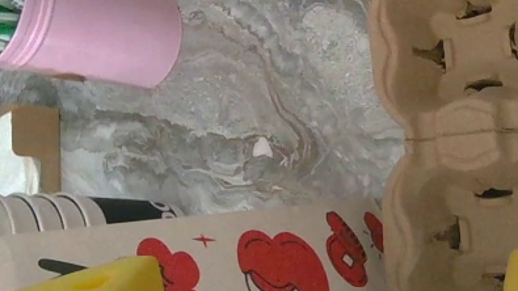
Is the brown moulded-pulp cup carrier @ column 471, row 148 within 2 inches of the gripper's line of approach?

no

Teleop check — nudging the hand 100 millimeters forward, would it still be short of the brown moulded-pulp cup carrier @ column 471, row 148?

yes

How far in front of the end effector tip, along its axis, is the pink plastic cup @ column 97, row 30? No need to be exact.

about 35 centimeters

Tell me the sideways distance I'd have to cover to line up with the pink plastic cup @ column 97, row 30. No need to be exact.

left 20 centimeters

